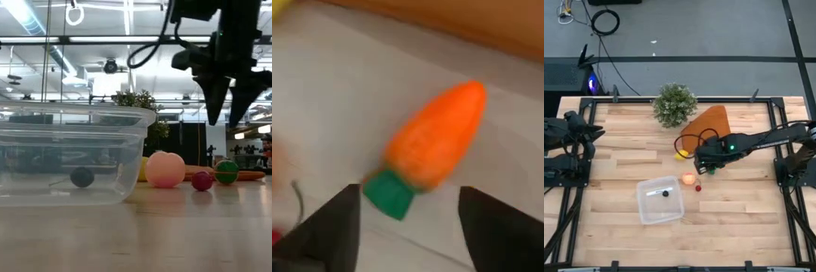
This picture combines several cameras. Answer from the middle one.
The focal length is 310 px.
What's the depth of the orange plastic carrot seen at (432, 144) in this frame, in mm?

~171 millimeters

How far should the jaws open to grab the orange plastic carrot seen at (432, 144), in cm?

~3.7 centimeters

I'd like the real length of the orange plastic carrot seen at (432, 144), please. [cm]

~9.5 centimeters

